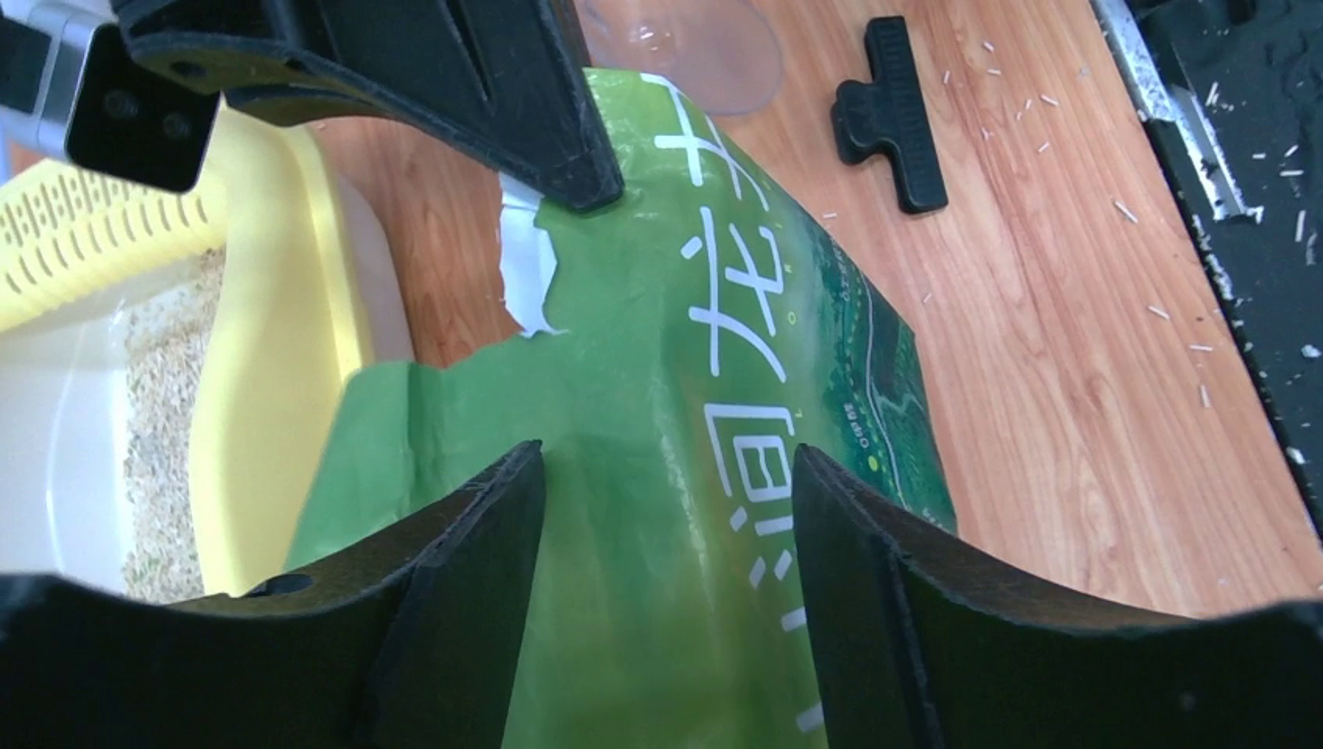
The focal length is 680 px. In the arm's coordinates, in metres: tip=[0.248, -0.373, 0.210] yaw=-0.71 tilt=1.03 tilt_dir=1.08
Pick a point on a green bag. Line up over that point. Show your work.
Green bag: pixel (732, 354)
Where the gripper would land: (667, 459)
Gap right in the image ≈ 0.011 m
Gap up in the image ≈ 0.024 m
Image right, in the arm's axes = (cos(yaw), sin(yaw)) = (cos(-0.71), sin(-0.71)) = (0.758, -0.652)
Image up, in the arm's axes = (-sin(yaw), cos(yaw)) = (0.652, 0.758)
Move = gap right × image right + gap up × image up = 0.011 × (0.758, -0.652) + 0.024 × (0.652, 0.758) = (0.024, 0.011) m
Target = tip + move = (0.248, -0.373) + (0.024, 0.011) = (0.272, -0.362) m
Length of the move = √(0.024² + 0.011²) = 0.026 m
Lined up before moving (within 0.02 m)? 0.026 ≥ 0.02, so no
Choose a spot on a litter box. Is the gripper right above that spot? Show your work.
Litter box: pixel (108, 234)
Where the gripper would land: (667, 459)
Gap right in the image ≈ -0.342 m
Gap up in the image ≈ 0.110 m
Image right, in the arm's axes = (cos(yaw), sin(yaw)) = (cos(-0.71), sin(-0.71)) = (0.758, -0.652)
Image up, in the arm's axes = (-sin(yaw), cos(yaw)) = (0.652, 0.758)
Move = gap right × image right + gap up × image up = -0.342 × (0.758, -0.652) + 0.110 × (0.652, 0.758) = (-0.188, 0.306) m
Target = tip + move = (0.248, -0.373) + (-0.188, 0.306) = (0.060, -0.067) m
Length of the move = √((-0.188)² + 0.306²) = 0.359 m
Lined up (within 0.02 m)? 0.359 ≥ 0.02, so no
